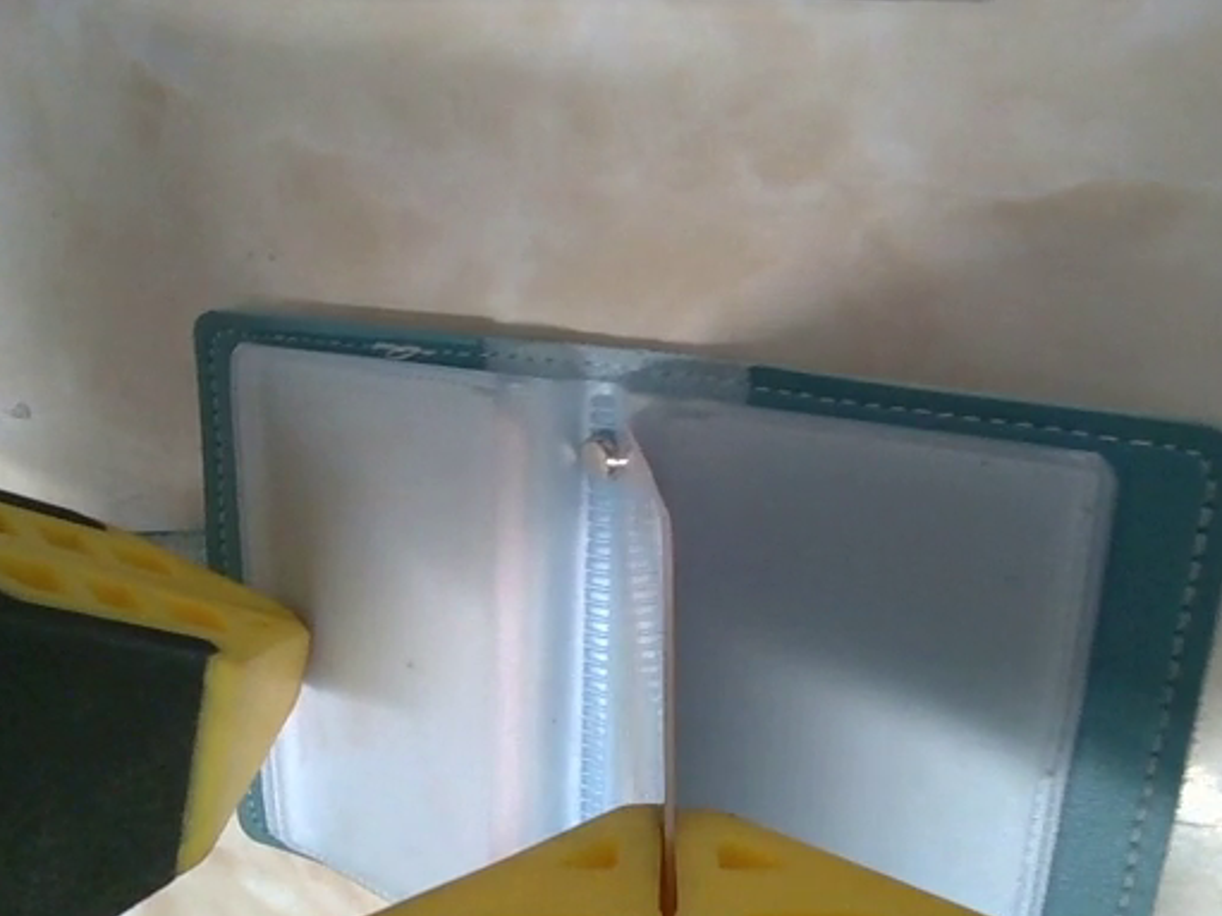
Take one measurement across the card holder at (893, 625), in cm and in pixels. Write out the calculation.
True size ~ 15.2 cm
Edges: (228, 570), (1189, 726)
Size in pixels = sqrt((1189 - 228)**2 + (726 - 570)**2) = 974 px
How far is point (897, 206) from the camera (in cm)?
11.6
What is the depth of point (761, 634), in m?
0.132
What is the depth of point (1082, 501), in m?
0.114
